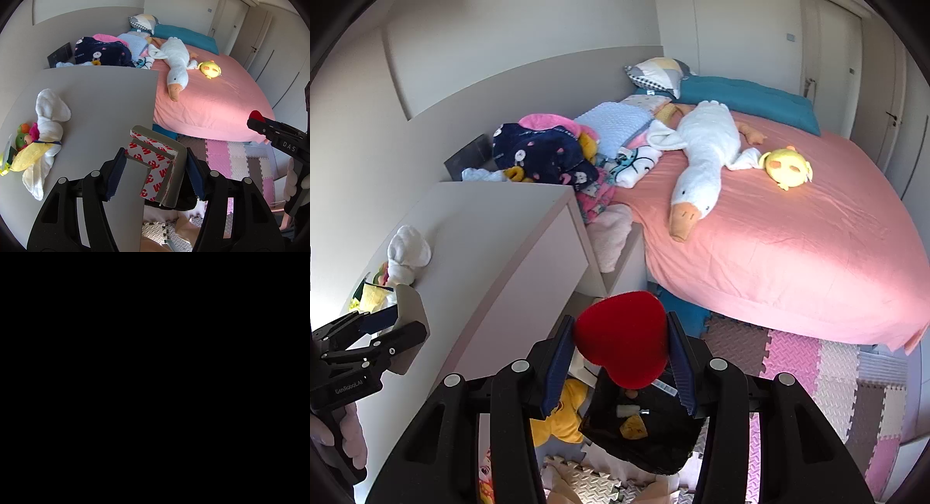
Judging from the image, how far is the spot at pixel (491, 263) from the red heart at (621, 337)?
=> approx. 23.3 cm
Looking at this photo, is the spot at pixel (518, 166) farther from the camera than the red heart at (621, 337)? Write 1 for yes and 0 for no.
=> 1
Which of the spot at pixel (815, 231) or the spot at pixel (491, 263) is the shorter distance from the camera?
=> the spot at pixel (491, 263)
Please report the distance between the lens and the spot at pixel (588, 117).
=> approx. 84.8 cm
